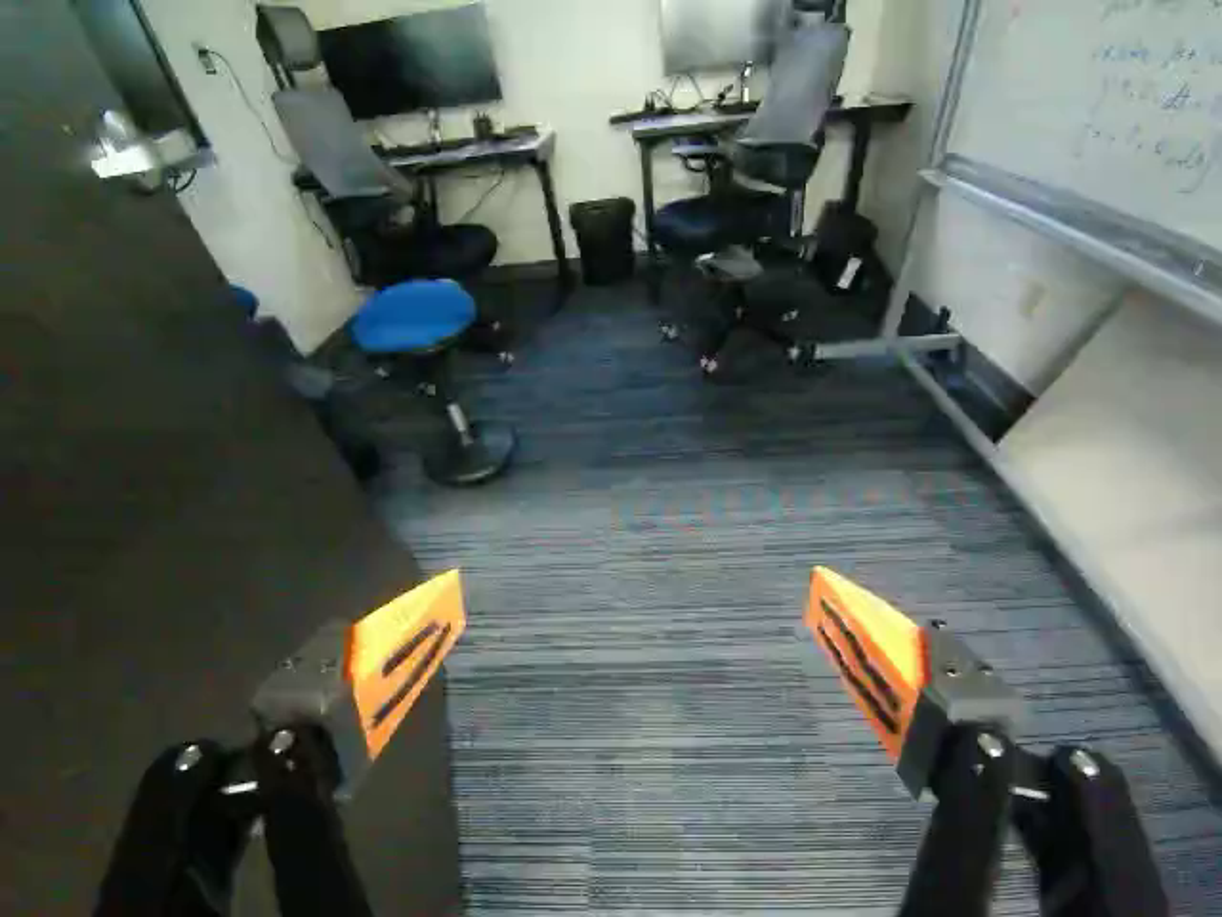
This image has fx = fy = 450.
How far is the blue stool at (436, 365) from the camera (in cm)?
125.3
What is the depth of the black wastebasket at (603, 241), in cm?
262.1
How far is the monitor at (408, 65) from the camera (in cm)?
223.6
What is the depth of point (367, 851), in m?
0.543
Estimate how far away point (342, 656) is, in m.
0.124
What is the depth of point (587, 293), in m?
2.657
